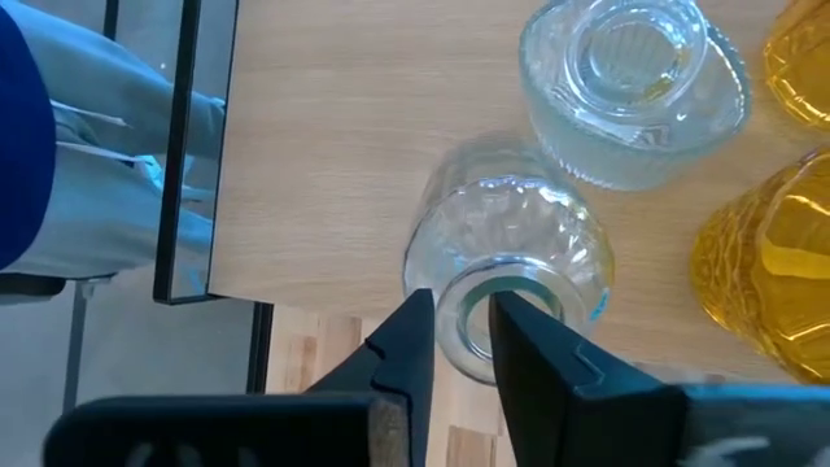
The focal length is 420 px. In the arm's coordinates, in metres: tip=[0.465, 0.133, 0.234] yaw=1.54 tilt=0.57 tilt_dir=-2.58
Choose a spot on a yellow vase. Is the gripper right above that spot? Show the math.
Yellow vase: pixel (761, 241)
Where the gripper would land: (465, 304)
Error right in the image ≈ 0.073 m
Error up in the image ≈ 0.016 m
Image right, in the arm's axes = (cos(yaw), sin(yaw)) = (cos(1.54), sin(1.54)) = (0.031, 1.000)
Image up, in the arm's axes = (-sin(yaw), cos(yaw)) = (-1.000, 0.031)
Move = error right × image right + error up × image up = 0.073 × (0.031, 1.000) + 0.016 × (-1.000, 0.031) = (-0.014, 0.073) m
Target = tip + move = (0.465, 0.133) + (-0.014, 0.073) = (0.451, 0.206) m
Distance to move = √((-0.014)² + 0.073²) = 0.074 m
Lined up (within 0.02 m)? 0.074 ≥ 0.02, so no
